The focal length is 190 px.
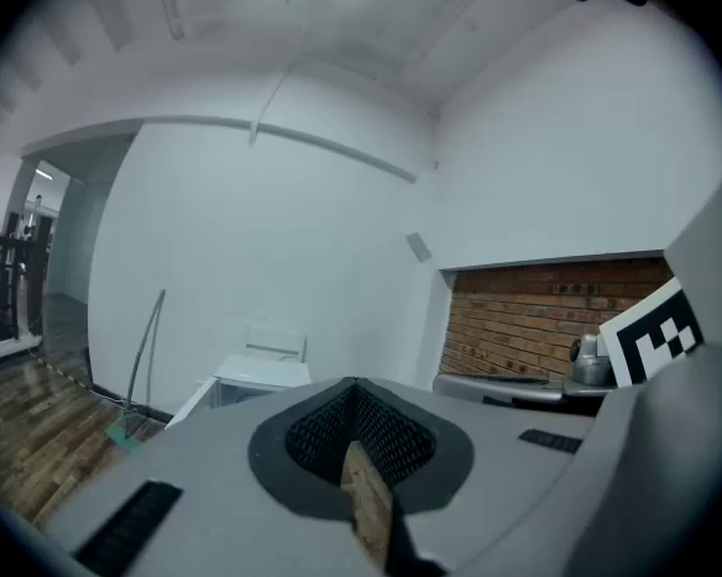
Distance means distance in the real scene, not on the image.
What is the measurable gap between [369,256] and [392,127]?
113.3 centimetres

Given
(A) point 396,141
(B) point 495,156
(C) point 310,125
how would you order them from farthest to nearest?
(A) point 396,141
(C) point 310,125
(B) point 495,156

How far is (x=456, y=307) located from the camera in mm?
1247

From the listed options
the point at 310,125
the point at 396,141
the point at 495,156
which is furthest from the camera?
the point at 396,141

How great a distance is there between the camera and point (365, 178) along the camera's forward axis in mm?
1208

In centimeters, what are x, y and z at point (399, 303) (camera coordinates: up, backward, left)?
(-10.6, -131.1, -27.7)

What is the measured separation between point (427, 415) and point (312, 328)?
109.7 cm

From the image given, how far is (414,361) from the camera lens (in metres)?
1.225

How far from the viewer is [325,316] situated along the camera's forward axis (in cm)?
112.6

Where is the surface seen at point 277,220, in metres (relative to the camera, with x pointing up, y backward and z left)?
(0.408, -1.015, 0.495)

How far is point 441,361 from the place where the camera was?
1.243 m

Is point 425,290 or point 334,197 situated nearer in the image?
point 334,197

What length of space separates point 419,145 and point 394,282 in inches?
48.22

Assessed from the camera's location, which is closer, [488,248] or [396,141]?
[488,248]

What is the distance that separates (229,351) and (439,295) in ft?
4.609

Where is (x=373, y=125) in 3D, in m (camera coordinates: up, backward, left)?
(1.283, -1.189, -0.115)

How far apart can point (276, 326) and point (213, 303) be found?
0.398 metres

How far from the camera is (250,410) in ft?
0.207

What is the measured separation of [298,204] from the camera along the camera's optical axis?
1056mm

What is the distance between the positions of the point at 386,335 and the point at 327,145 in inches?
55.25

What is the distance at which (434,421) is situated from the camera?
0.061 meters

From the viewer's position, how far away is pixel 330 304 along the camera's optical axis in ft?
3.730

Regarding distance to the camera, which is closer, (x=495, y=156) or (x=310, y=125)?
(x=495, y=156)
